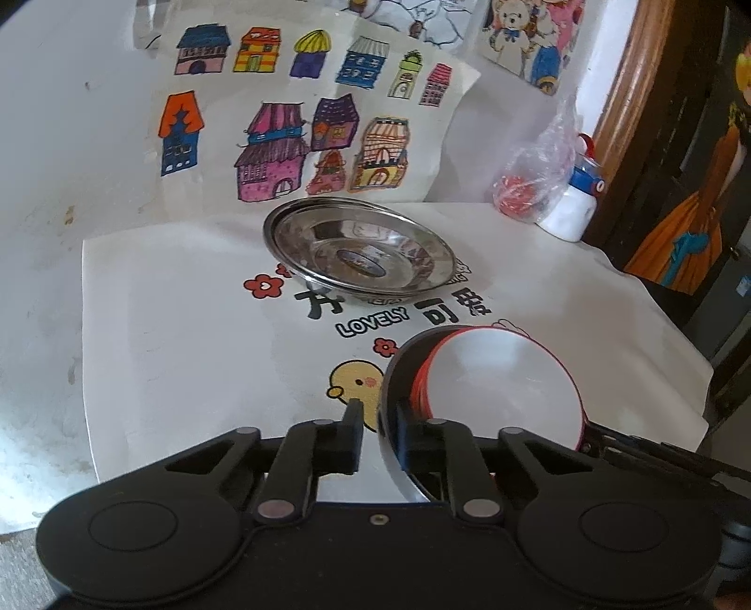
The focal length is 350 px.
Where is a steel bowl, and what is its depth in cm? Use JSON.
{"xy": [350, 246], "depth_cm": 32.8}
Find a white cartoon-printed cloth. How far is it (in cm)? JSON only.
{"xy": [204, 339], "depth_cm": 21.4}
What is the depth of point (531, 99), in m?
0.47
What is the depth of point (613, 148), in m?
0.50
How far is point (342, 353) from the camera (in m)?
0.24
